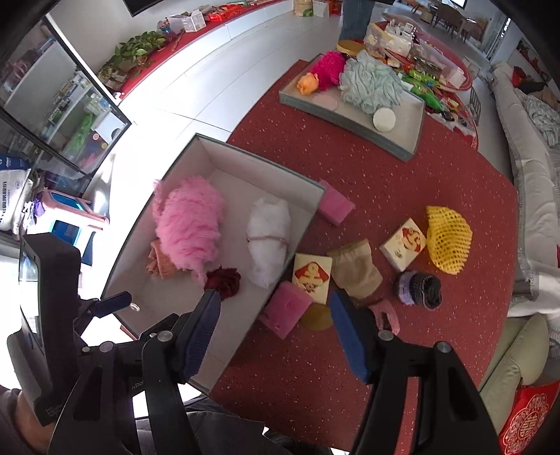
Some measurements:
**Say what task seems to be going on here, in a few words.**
Sorting small items into a tray

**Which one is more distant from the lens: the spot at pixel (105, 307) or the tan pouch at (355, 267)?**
The tan pouch at (355, 267).

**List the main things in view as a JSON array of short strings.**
["black gripper", "large white tray", "smaller tray", "pink fluffy item", "white cloth bundle", "dark red scrunched item", "yellow textured item", "printed boxes", "tan cloth", "red speckled surface", "cushions", "green plant"]

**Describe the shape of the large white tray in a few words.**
Rectangular with raised sides

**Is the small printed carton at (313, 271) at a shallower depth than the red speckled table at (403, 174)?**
Yes.

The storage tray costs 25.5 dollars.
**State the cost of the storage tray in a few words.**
25.5 dollars

